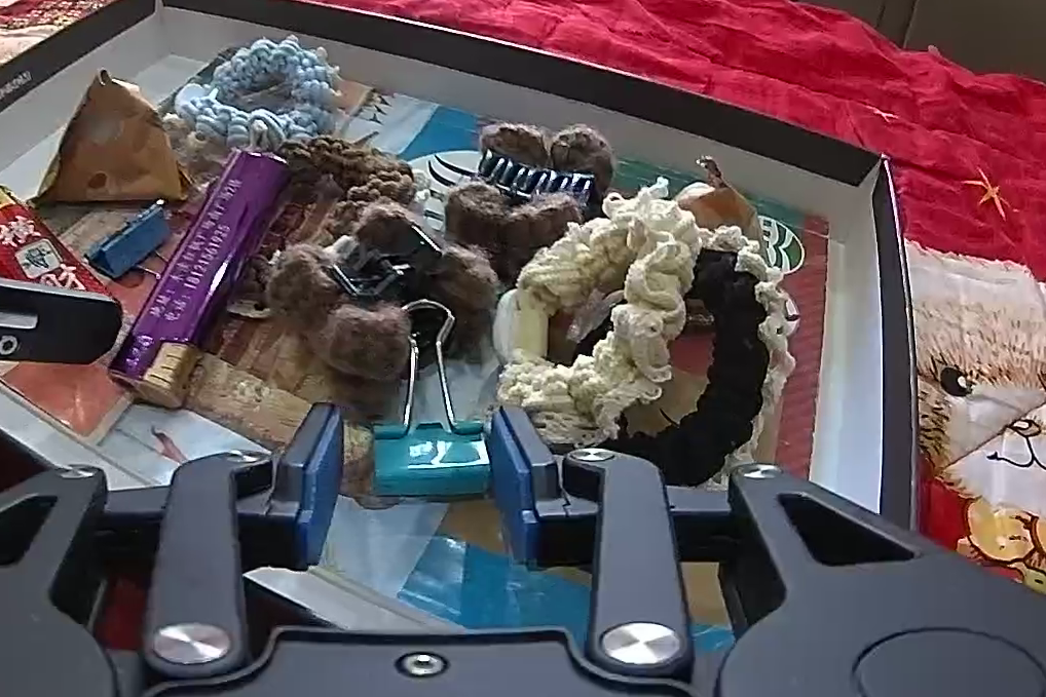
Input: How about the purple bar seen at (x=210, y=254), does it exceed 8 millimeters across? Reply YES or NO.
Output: YES
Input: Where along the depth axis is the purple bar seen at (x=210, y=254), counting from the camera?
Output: around 207 millimeters
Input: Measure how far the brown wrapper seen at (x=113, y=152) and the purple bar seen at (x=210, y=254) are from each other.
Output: around 66 millimeters
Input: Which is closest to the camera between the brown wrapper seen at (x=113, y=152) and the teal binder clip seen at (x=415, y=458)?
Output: the teal binder clip
